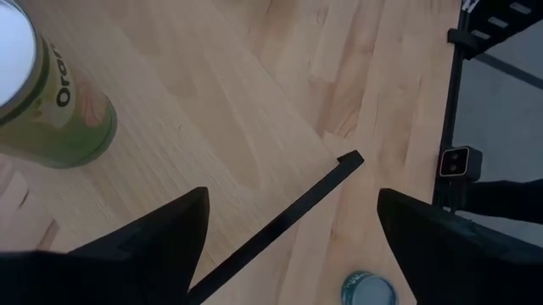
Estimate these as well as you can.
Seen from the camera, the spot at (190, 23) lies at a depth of 23.5 cm.
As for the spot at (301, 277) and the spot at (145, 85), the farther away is the spot at (301, 277).
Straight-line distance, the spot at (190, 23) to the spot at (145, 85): 6.8 cm.
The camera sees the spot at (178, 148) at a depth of 21.3 cm.
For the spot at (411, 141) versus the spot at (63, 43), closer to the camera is the spot at (63, 43).
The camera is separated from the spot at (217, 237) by 20.7 cm.
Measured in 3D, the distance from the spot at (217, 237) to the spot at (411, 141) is 35.9 cm.
